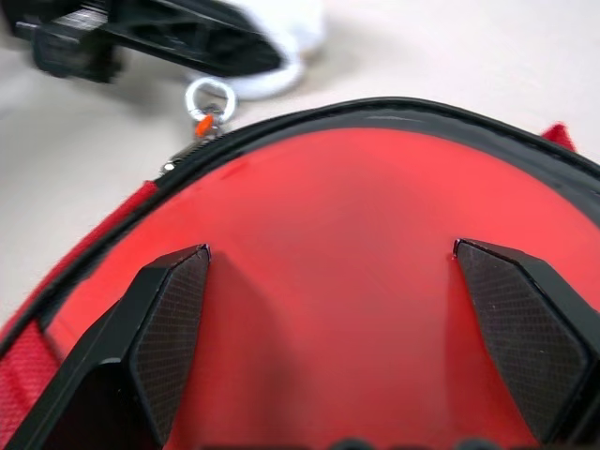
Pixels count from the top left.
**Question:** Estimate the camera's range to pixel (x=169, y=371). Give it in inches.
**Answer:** Approx. 2.7 inches.

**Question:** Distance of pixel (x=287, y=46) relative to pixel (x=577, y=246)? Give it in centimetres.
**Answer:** Approx. 12.8 centimetres.

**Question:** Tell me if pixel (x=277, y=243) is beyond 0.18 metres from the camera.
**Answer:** No.

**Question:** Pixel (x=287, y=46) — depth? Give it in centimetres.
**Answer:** Approx. 15.5 centimetres.

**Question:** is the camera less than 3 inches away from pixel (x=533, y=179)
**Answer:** No.

